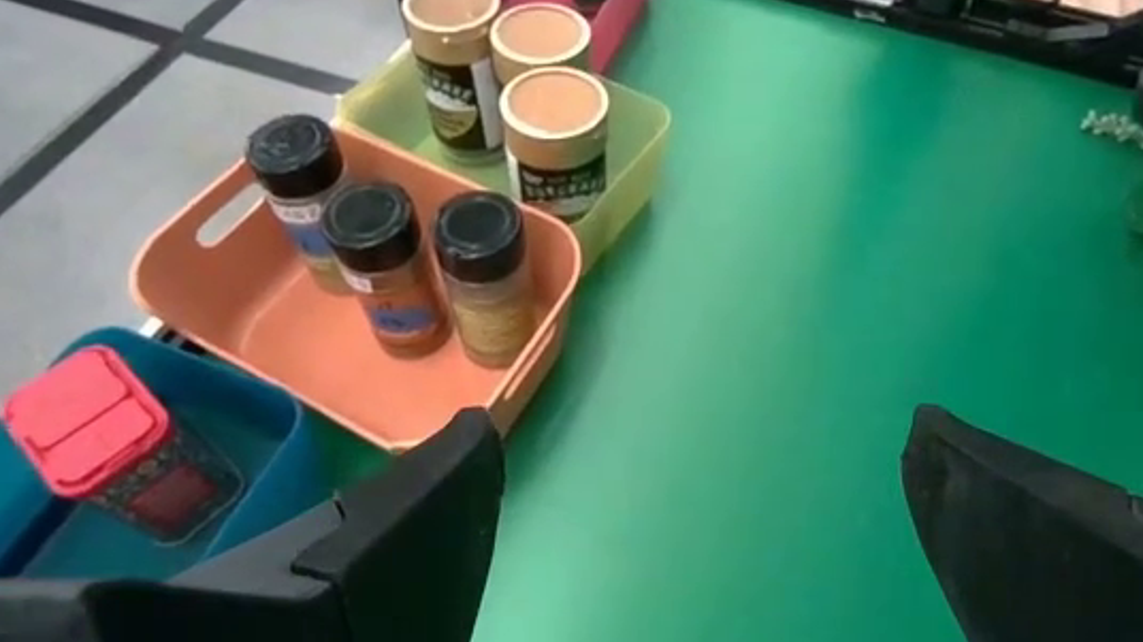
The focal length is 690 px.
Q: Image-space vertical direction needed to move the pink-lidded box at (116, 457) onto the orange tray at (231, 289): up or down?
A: up
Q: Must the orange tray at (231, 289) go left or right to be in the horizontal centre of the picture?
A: right
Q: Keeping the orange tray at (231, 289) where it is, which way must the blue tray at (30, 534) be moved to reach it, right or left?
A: right
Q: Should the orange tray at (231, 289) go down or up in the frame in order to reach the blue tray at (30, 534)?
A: down
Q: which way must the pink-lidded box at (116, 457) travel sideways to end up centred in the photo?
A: right
